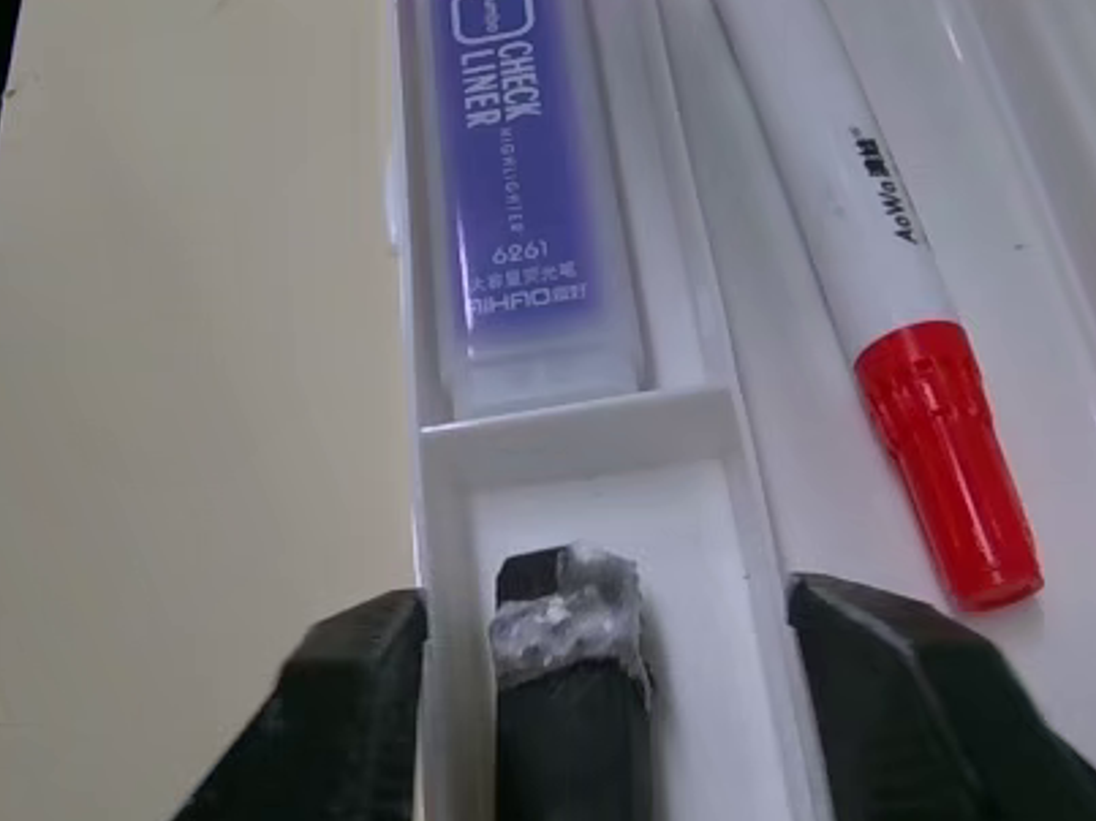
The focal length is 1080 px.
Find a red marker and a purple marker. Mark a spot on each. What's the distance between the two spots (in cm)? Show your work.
Red marker: pixel (849, 202), depth ~ 14.2 cm
Purple marker: pixel (528, 169), depth ~ 14.3 cm
Difference in the image plane ~ 4.3 cm
Depth difference = 14.3 - 14.2 = 0.1 cm
Straight-line distance = sqrt(difference in the image plane**2 + depth difference**2) = sqrt(4.3**2 + 0.1**2) = 4.3 cm
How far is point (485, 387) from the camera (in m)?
0.138
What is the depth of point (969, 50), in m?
0.163
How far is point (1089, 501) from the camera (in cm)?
13.1
